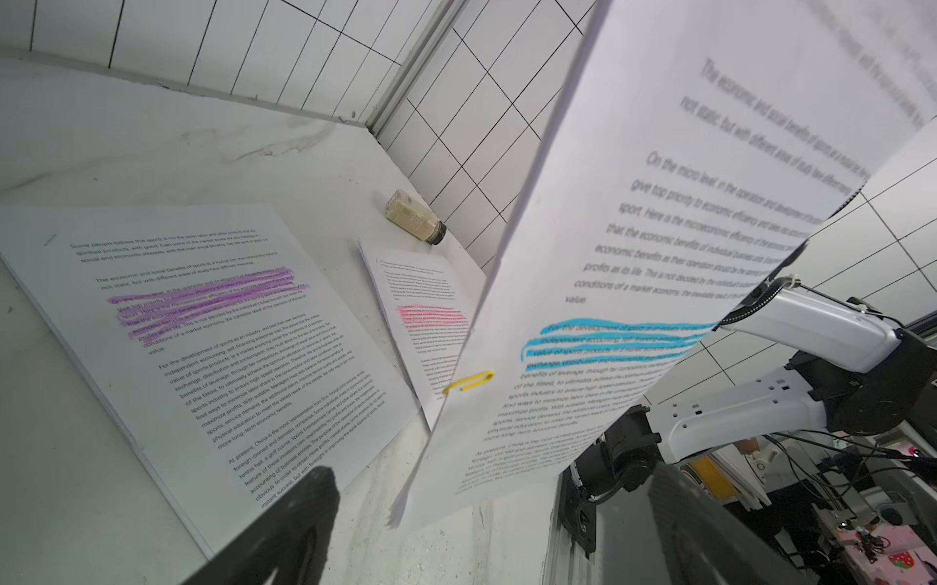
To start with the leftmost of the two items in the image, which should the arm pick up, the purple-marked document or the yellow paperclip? the purple-marked document
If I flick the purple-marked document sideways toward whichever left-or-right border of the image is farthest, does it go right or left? right
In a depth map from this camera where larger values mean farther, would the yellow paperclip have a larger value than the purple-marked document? no
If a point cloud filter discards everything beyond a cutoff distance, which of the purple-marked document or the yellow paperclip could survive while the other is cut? the yellow paperclip
